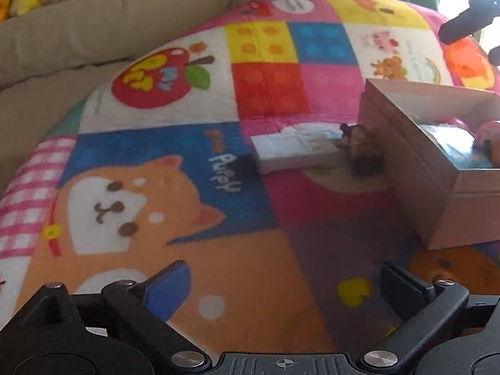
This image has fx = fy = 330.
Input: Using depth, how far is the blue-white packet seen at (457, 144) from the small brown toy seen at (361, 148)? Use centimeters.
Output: 8.9 centimetres
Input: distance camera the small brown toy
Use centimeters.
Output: 29.1 centimetres
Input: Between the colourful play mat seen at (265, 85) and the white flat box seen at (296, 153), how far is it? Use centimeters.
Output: 16.2 centimetres
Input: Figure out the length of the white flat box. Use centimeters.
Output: 7.7 centimetres
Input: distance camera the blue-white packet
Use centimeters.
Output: 25.7 centimetres
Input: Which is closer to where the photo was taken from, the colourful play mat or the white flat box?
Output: the white flat box
